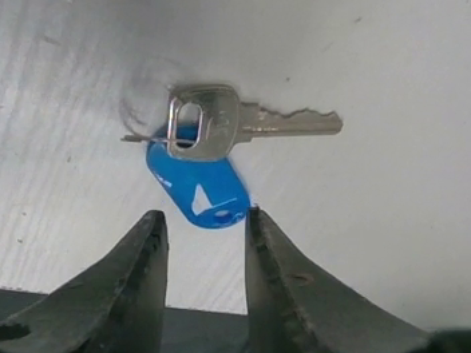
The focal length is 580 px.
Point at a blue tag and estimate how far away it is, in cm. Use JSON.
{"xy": [206, 190], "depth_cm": 17.8}
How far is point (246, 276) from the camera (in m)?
0.136
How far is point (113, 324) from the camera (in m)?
0.076
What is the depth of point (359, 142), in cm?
18.2
